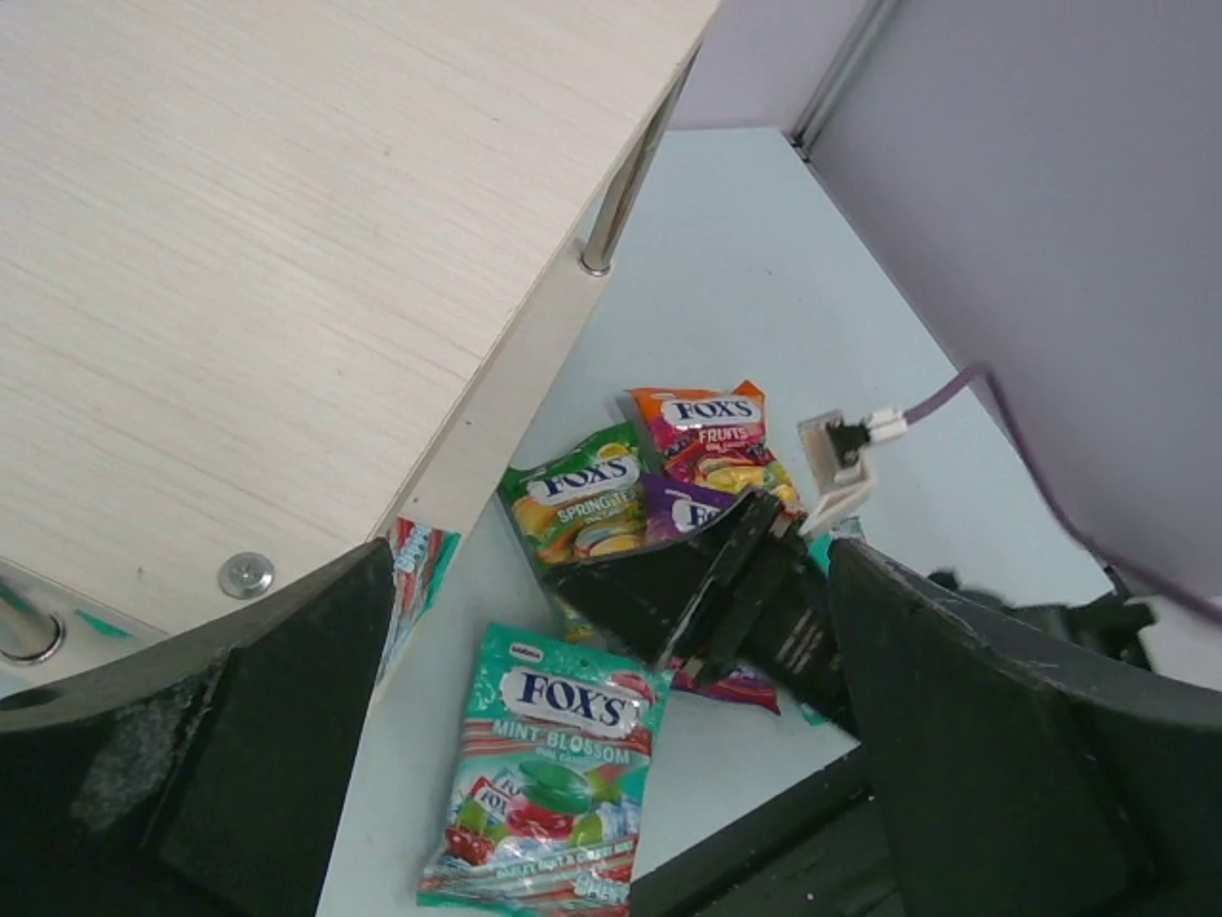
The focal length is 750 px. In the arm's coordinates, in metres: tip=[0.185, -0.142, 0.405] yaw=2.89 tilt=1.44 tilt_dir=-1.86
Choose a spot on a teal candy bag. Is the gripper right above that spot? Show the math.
Teal candy bag: at (562, 725)
Going straight down, the gripper lands at: (430, 804)
Gap right in the image ≈ 0.079 m
Gap up in the image ≈ 0.049 m
Image right, in the arm's axes = (cos(yaw), sin(yaw)) = (cos(2.89), sin(2.89)) = (-0.969, 0.249)
Image up, in the arm's axes = (-sin(yaw), cos(yaw)) = (-0.249, -0.969)
Move = gap right × image right + gap up × image up = 0.079 × (-0.969, 0.249) + 0.049 × (-0.249, -0.969) = (-0.089, -0.028) m
Goal = tip + move = (0.185, -0.142) + (-0.089, -0.028) = (0.096, -0.170) m
Distance to move = √((-0.089)² + (-0.028)²) = 0.093 m
Lined up (within 0.02 m)? 0.093 ≥ 0.02, so no
